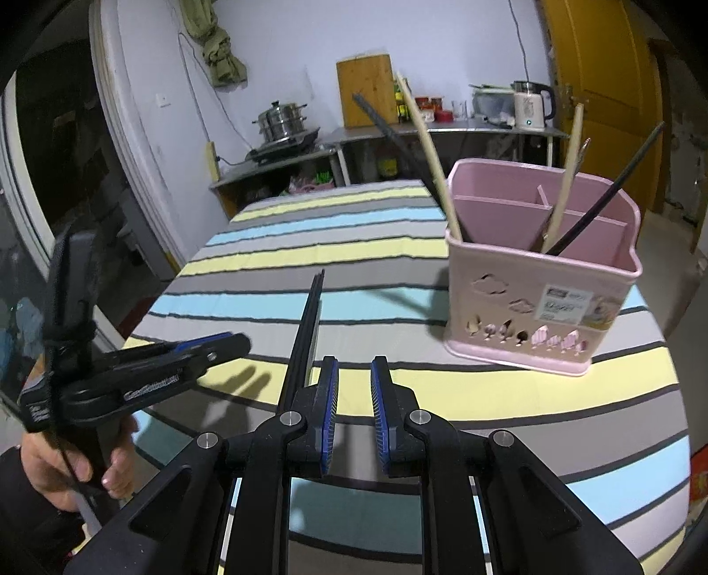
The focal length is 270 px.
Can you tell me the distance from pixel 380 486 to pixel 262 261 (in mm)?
362

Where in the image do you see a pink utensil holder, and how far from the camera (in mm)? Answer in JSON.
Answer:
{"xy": [538, 274], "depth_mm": 140}

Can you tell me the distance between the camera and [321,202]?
1.820 ft

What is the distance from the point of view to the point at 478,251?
0.501 feet

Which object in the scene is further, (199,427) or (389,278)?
(389,278)

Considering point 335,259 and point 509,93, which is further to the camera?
point 509,93

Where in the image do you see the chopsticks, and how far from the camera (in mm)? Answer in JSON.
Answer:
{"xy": [307, 322], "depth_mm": 293}

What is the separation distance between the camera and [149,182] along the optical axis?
951mm

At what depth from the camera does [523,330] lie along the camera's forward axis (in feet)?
0.575

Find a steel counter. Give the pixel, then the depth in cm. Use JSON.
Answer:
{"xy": [472, 126], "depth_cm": 97.9}

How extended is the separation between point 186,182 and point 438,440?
1498 mm

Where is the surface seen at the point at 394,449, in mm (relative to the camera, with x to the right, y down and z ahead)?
(12, 44, 68)

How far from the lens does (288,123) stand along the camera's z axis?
1175 millimetres

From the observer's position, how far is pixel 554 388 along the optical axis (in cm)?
16.8

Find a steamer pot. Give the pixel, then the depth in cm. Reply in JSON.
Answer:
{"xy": [282, 121], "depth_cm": 115.7}

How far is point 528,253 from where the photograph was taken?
0.137m

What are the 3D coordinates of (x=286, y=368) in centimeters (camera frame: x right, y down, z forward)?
(-6.4, 6.9, 25.3)

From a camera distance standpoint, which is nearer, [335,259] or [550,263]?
[550,263]

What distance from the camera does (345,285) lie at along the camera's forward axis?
1.069ft

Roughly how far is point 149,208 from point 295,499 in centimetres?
145.5

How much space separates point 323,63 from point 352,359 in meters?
1.686
